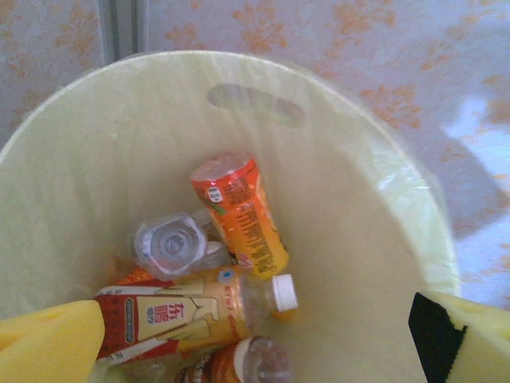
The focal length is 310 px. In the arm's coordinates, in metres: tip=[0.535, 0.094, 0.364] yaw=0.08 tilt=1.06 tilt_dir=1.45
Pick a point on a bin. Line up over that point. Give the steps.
Bin: pixel (351, 199)
Spot straight below the gripper: (169, 368)
Gap right in the image ≈ 0.125 m
Gap up in the image ≈ 0.121 m
Image right, in the arm's axes = (cos(yaw), sin(yaw)) = (cos(0.08), sin(0.08)) = (0.997, 0.080)
Image up, in the arm's axes = (-sin(yaw), cos(yaw)) = (-0.080, 0.997)
Move = gap right · image right + gap up · image up = 0.125 · (0.997, 0.080) + 0.121 · (-0.080, 0.997) = (0.115, 0.131) m
Goal = tip + move = (0.535, 0.094) + (0.115, 0.131) = (0.650, 0.225) m
Length of the move = √(0.115² + 0.131²) = 0.174 m
Lined up before moving (within 0.02 m)? 0.174 ≥ 0.02, so no
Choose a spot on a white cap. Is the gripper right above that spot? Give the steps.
White cap: pixel (284, 293)
Spot straight below the gripper: (169, 368)
Gap right in the image ≈ 0.080 m
Gap up in the image ≈ 0.052 m
Image right, in the arm's axes = (cos(yaw), sin(yaw)) = (cos(0.08), sin(0.08)) = (0.997, 0.080)
Image up, in the arm's axes = (-sin(yaw), cos(yaw)) = (-0.080, 0.997)
Move = gap right · image right + gap up · image up = 0.080 · (0.997, 0.080) + 0.052 · (-0.080, 0.997) = (0.076, 0.058) m
Goal = tip + move = (0.535, 0.094) + (0.076, 0.058) = (0.611, 0.152) m
Length of the move = √(0.076² + 0.058²) = 0.096 m
Lined up (within 0.02 m)? 0.096 ≥ 0.02, so no
